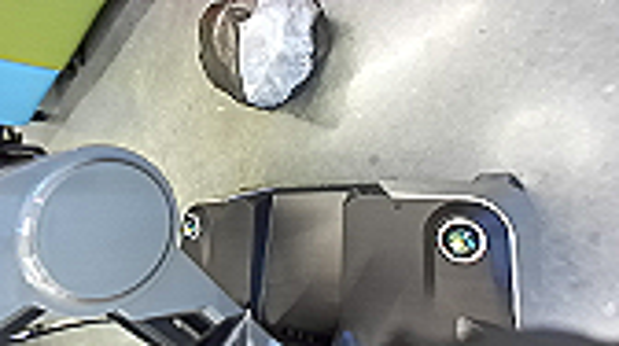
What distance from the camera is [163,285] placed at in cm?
30.5

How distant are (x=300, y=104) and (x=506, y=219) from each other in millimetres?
616

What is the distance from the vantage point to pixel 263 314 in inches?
24.30

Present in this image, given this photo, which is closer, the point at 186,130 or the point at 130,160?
the point at 130,160

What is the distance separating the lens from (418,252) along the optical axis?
43.7 cm

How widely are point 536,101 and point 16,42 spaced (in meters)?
1.812

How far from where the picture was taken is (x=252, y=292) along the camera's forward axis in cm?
61.8

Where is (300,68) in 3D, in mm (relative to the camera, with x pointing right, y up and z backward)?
(-21, 256, -811)

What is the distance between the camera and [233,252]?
2.132 ft

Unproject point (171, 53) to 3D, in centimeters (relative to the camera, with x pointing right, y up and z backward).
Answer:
(-51.4, 44.9, -124.6)

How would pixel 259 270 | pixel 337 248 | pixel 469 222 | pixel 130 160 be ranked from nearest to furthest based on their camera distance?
pixel 130 160 → pixel 469 222 → pixel 337 248 → pixel 259 270

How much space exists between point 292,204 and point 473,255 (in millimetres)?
336

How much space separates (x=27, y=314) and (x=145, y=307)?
83 millimetres

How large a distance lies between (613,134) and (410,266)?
1.394 ft

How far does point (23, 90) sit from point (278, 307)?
1768 millimetres

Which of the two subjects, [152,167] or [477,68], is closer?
[152,167]

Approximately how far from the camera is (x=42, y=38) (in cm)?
138.4

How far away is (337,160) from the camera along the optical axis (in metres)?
0.832

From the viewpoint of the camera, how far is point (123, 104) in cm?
144.7

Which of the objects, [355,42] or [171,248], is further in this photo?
[355,42]

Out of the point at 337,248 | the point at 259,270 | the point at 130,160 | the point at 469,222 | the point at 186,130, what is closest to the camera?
the point at 130,160

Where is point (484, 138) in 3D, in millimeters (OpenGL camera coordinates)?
(345, 69, -653)

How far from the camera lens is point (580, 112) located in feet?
1.875
